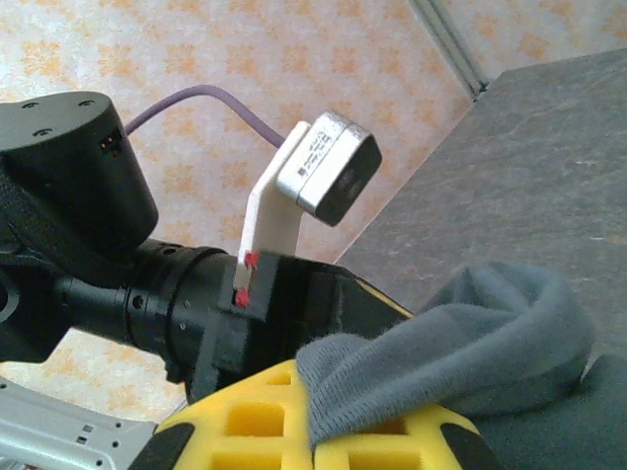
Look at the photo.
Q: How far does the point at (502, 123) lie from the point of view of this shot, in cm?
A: Approximately 62.7 cm.
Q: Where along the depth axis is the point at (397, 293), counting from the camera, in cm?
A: The camera is 53.6 cm from the point at (397, 293).
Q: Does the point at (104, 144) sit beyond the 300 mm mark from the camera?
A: no
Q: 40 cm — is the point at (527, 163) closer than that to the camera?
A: no
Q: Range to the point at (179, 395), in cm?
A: The camera is 74.2 cm from the point at (179, 395).
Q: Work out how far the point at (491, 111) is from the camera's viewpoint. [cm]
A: Estimated at 67.2 cm.
